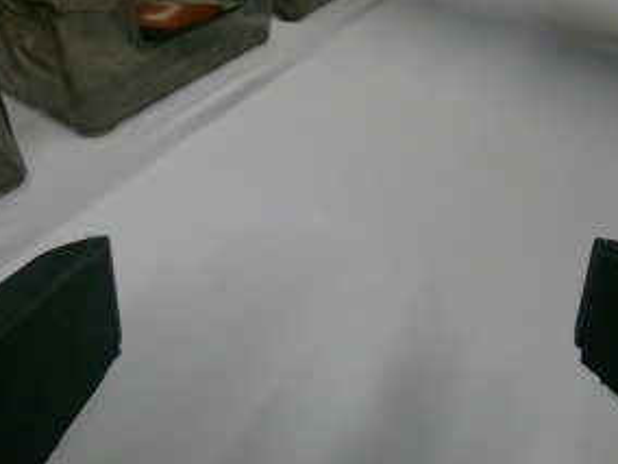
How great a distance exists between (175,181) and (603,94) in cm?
28.2

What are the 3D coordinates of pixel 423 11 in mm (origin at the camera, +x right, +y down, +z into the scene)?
(91, -176, 373)

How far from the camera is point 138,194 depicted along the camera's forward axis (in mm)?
199

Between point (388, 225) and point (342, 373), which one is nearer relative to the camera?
point (342, 373)

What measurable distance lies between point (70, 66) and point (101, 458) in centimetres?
15.5

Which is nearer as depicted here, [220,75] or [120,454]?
[120,454]

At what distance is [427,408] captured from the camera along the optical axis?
149mm

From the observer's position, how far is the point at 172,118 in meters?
0.239

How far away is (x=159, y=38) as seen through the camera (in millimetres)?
228

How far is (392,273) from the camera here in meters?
0.186

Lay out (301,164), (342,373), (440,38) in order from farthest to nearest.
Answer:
(440,38) > (301,164) > (342,373)

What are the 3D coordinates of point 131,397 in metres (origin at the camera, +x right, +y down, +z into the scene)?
(-0.053, 0.049, 0.141)

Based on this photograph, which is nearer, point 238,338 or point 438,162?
point 238,338

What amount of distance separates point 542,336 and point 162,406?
0.134 metres

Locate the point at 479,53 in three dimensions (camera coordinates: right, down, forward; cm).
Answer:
(12.1, -12.7, 33.3)

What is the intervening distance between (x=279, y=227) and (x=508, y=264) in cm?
9.6

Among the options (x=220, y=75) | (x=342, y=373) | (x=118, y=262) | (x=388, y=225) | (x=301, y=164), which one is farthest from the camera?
(x=220, y=75)

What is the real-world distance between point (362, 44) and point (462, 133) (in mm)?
108

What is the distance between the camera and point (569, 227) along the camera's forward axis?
0.216m

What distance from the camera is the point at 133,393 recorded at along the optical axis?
5.60 inches

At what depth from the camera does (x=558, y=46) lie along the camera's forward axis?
1.164ft

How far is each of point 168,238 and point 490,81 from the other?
0.766 feet

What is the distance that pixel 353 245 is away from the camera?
0.194m
